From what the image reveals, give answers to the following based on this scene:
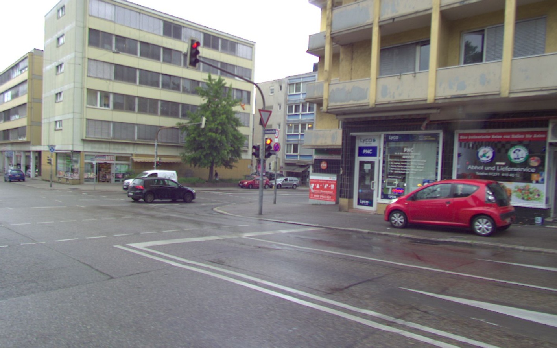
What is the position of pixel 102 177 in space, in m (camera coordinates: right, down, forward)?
(-19.73, 0.40, 42.51)

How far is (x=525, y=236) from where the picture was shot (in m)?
10.6

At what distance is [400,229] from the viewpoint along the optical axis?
12.0 metres

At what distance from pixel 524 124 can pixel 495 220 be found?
406 cm

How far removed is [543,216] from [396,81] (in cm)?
603

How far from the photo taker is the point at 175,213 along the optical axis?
16.6 meters

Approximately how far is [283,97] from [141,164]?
78.6ft

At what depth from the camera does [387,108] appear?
1486 cm

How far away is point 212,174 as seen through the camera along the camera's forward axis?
44.8m

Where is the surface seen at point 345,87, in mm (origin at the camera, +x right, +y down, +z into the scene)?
(2548, -3224, 15318)

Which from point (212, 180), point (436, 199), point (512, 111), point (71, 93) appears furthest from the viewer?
point (212, 180)

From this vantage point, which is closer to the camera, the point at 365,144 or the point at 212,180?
the point at 365,144

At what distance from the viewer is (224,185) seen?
44.8 metres

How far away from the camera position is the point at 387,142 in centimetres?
1600

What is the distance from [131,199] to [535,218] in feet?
58.4

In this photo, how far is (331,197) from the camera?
24.1 meters

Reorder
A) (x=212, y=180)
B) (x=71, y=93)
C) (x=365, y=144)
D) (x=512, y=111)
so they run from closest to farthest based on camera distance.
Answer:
1. (x=512, y=111)
2. (x=365, y=144)
3. (x=71, y=93)
4. (x=212, y=180)

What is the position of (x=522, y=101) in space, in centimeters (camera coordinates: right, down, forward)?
(736, -214, 1256)

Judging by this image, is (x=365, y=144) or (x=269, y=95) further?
(x=269, y=95)

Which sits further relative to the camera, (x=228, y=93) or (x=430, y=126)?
(x=228, y=93)

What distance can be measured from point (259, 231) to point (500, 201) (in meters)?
6.40

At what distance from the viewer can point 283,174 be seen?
190 ft

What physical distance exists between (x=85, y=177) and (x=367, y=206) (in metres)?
32.3
